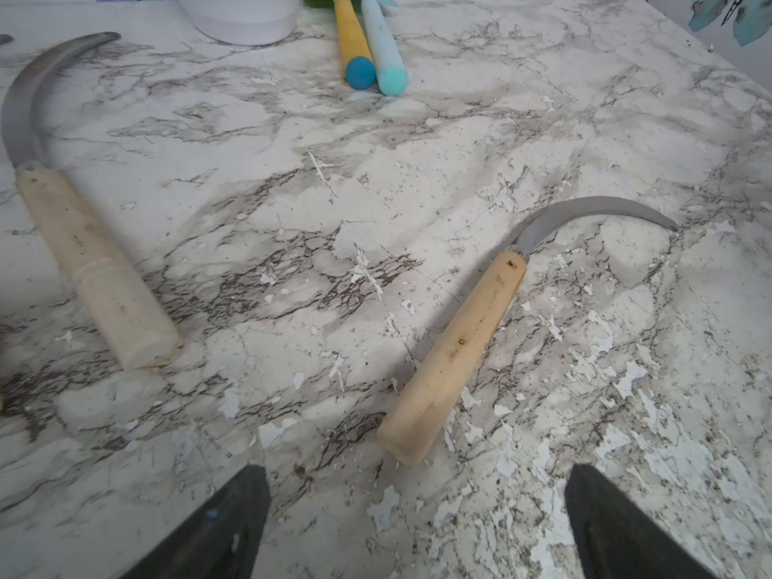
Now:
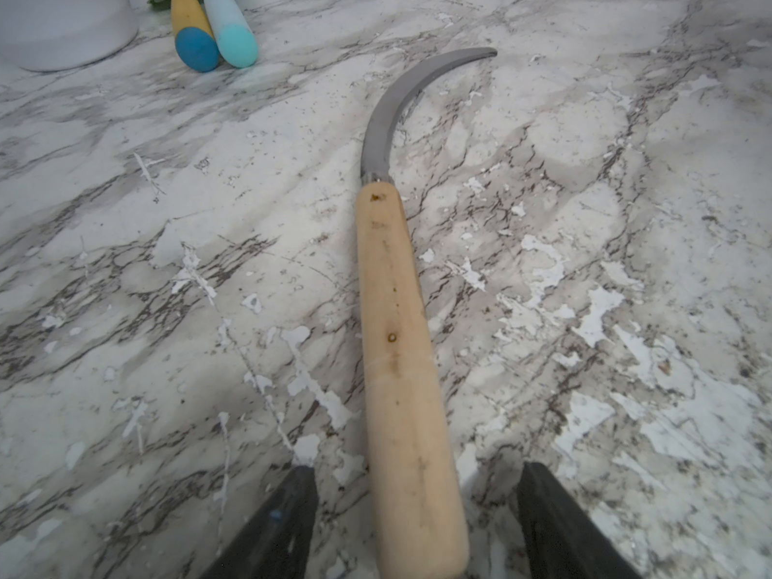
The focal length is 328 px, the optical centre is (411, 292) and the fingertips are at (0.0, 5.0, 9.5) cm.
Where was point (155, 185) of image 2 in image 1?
[329, 187]
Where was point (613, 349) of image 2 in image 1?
[636, 403]
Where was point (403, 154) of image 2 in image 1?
[512, 219]
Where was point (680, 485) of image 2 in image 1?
[660, 492]
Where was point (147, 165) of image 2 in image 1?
[320, 166]
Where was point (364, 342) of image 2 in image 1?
[485, 356]
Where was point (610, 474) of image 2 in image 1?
[624, 476]
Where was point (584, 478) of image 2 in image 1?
[609, 475]
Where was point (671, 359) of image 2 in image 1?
[668, 419]
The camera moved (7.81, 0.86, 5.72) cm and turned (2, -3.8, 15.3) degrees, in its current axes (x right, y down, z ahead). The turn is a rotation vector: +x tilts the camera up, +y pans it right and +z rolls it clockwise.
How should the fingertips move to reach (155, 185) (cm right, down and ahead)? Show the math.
In image 1: (329, 187)
Lens distortion: small
Corrected for the turn = (329, 187) rotated by (-2, 3.8, -15.3) degrees = (330, 223)
Parallax in x = 330 - 155 = 175 px
Pixels from centre = 330 - 411 = -81 px
Depth = (focal length × move right - pixels from centre × move ahead) / parallax = (328 × 7.81 - (-81) × 5.72) / 175 = (2561.68 - (-463.32)) / 175 = 3025 / 175 = 17.3 cm
Right of the camera ≈ -13.6 cm
Down from the camera ≈ -5.3 cm
Offset = (right, down, depth) - fingertips = (-13.6, -5.3, 17.3) - (0.0, 5.0, 9.5) = (-13.6, -10.3, 7.8) cm
Would the fingertips close on that exact spot? no
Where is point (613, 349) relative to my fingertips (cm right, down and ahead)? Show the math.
In image 1: (636, 403)
Lens distortion: small
Corrected for the turn = (636, 403) rotated by (-2, 3.8, -15.3) degrees = (697, 351)
Parallax in x = 697 - 613 = 84 px
Pixels from centre = 697 - 411 = 286 px
Depth = (focal length × move right - pixels from centre × move ahead) / parallax = (328 × 7.81 - 286 × 5.72) / 84 = (2561.68 - 1635.92) / 84 = 925.76 / 84 = 11.0 cm
Right of the camera = (x - centre x) × depth / focal length = (613 - 411) × 11.0 / 328 = 6.8 cm
Down from the camera = (y - centre y) × depth / focal length = (349 - 292) × 11.0 / 328 = 1.9 cm
Offset = (right, down, depth) - fingertips = (6.8, 1.9, 11.0) - (0.0, 5.0, 9.5) = (6.8, -3.1, 1.5) cm
Would the fingertips close on that exact spot? no
